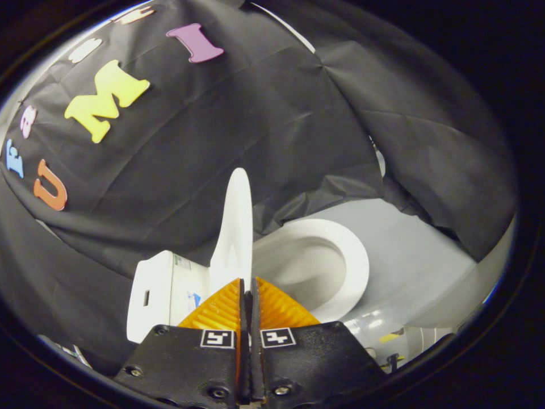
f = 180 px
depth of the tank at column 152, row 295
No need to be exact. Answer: 367 mm
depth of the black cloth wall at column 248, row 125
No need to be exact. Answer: 749 mm
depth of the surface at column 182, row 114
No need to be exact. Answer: 597 mm
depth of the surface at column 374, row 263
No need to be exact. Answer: 659 mm
